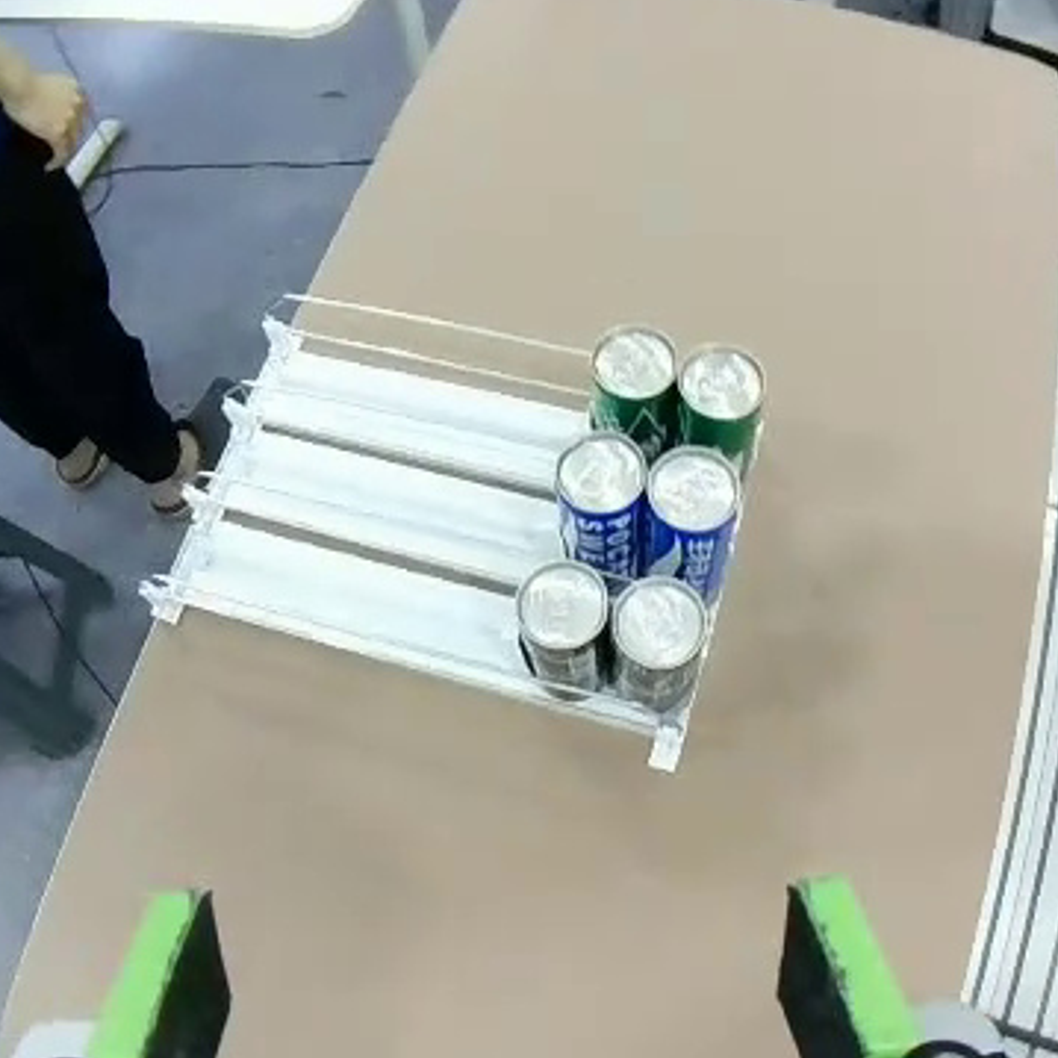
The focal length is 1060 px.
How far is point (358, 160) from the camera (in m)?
2.093
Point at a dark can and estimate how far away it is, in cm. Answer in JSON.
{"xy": [661, 626], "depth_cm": 56.9}
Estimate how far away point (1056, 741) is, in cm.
77.5
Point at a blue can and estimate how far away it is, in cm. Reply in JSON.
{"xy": [694, 493], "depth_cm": 57.7}
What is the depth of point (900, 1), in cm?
215.4
